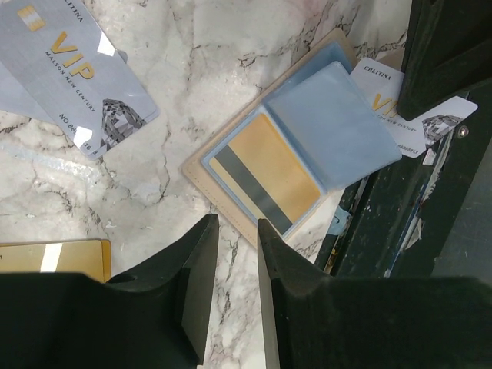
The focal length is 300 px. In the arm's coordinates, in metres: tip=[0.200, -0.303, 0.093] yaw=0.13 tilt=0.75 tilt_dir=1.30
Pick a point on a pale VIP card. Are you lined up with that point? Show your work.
Pale VIP card: at (55, 49)
Spot straight below the gripper: (204, 196)
Error right in the image ≈ -0.084 m
Error up in the image ≈ 0.093 m
Image right, in the arm's axes = (cos(yaw), sin(yaw)) = (cos(0.13), sin(0.13)) = (0.992, 0.130)
Image up, in the arm's axes = (-sin(yaw), cos(yaw)) = (-0.130, 0.992)
Move = error right · image right + error up · image up = -0.084 · (0.992, 0.130) + 0.093 · (-0.130, 0.992) = (-0.095, 0.081) m
Goal = tip + move = (0.200, -0.303) + (-0.095, 0.081) = (0.105, -0.222) m
Length of the move = √((-0.095)² + 0.081²) = 0.125 m
Lined up (within 0.02 m)? 0.125 ≥ 0.02, so no
